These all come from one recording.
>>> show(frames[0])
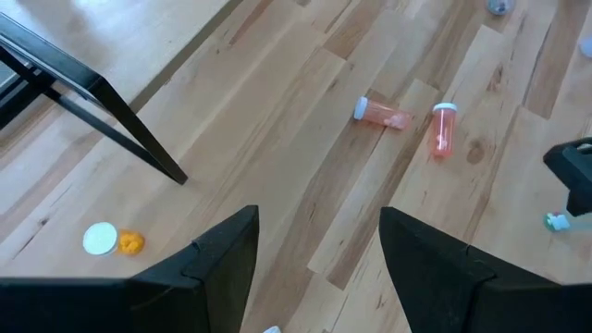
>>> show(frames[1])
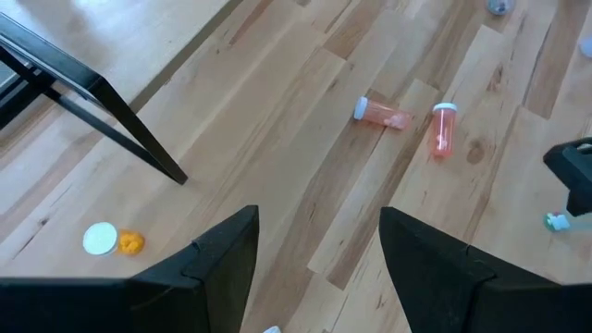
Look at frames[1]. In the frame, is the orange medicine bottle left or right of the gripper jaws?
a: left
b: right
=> b: right
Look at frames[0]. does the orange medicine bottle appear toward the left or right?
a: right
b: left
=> a: right
